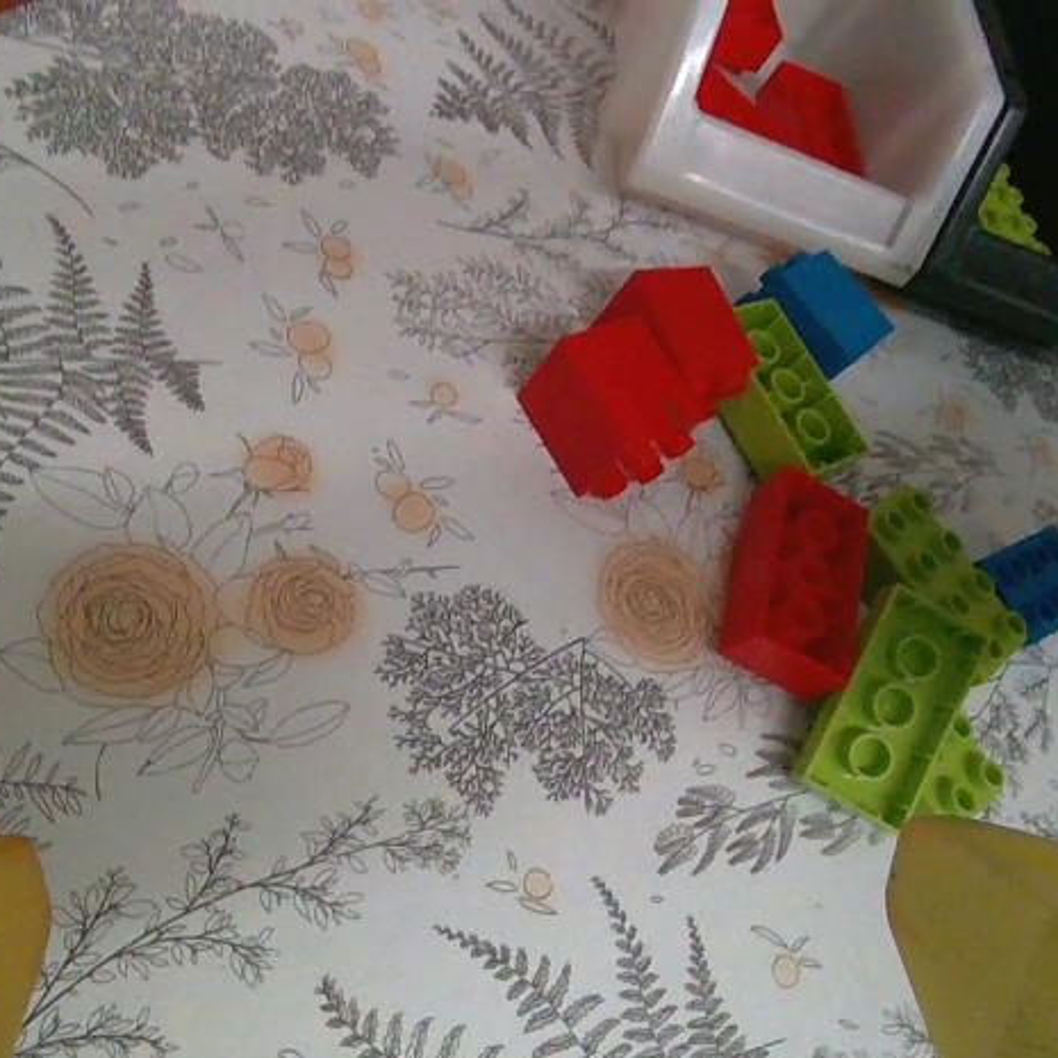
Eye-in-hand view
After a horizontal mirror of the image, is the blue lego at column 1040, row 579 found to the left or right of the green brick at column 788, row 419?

left

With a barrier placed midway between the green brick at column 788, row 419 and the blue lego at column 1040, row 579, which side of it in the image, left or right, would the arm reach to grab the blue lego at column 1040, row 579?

right

